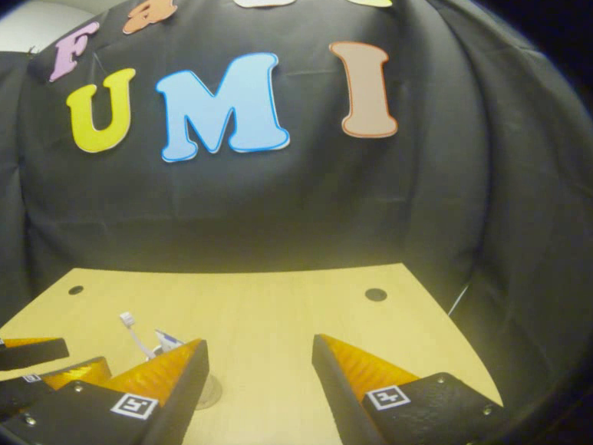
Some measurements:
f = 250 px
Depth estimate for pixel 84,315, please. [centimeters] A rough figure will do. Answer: Around 40 cm.
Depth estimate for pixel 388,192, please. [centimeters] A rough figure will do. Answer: Around 62 cm.
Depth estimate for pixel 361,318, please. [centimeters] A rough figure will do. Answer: Around 46 cm.
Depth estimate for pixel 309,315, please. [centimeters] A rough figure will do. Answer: Around 48 cm.
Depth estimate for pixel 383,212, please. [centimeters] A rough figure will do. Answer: Around 64 cm.
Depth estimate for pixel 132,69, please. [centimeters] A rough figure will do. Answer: Around 50 cm.
